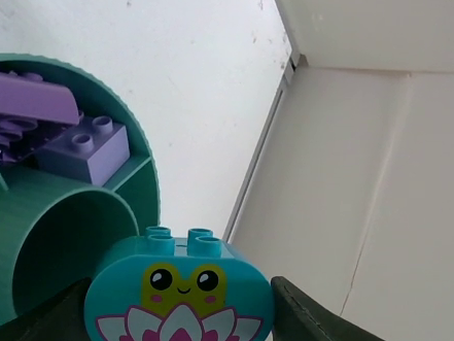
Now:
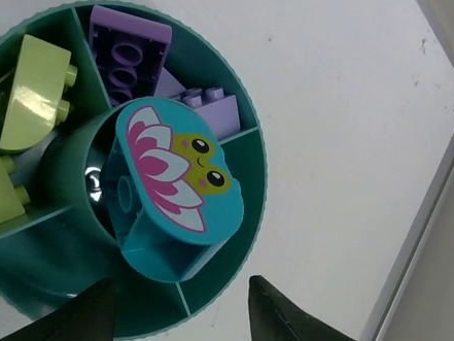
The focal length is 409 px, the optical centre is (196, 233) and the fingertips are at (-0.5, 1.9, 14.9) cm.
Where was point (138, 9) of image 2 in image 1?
[23, 63]
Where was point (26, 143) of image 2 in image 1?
out of view
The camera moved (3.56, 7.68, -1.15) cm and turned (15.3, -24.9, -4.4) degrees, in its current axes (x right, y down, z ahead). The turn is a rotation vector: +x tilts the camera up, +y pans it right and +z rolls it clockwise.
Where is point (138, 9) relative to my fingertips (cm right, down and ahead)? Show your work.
In image 1: (23, 63)
Lens distortion: small
Corrected for the turn = (23, 63) rotated by (-15.3, 24.9, 4.4) degrees = (223, 185)
Parallax in y = 185 − 9 = 176 px
Pixels from centre = 185 − 233 = -48 px
Depth = (focal length × move down − pixels from centre × move ahead) / parallax = (409 × 7.68 − (-48) × (-1.15)) / 176 = (3141.12 − 55.2) / 176 = 3085.92 / 176 = 17.5 cm
Right of the camera = (x − centre x) × depth / focal length = (138 − 196) × 17.5 / 409 = -2.5 cm
Down from the camera = (y − centre y) × depth / focal length = (9 − 233) × 17.5 / 409 = -9.6 cm
Offset = (right, down, depth) − fingertips = (-2.5, -9.6, 17.5) − (-0.5, 1.9, 14.9) = (-2.0, -11.5, 2.6) cm
Would closing now pinch that exact spot? no
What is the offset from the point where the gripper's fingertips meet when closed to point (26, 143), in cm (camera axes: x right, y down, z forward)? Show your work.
In image 1: out of view, so can't triangulate
Depth by eye ≈ 16.9 cm
Right of the camera = (x − centre x) × depth / focal length = (26 − 196) × 16.9 / 409 = -7.0 cm
Down from the camera = (y − centre y) × depth / focal length = (143 − 233) × 16.9 / 409 = -3.7 cm
Offset = (right, down, depth) − fingertips = (-7.0, -3.7, 16.9) − (-0.5, 1.9, 14.9) = (-6.5, -5.6, 2.0) cm
Would closing now pinch that exact spot? no
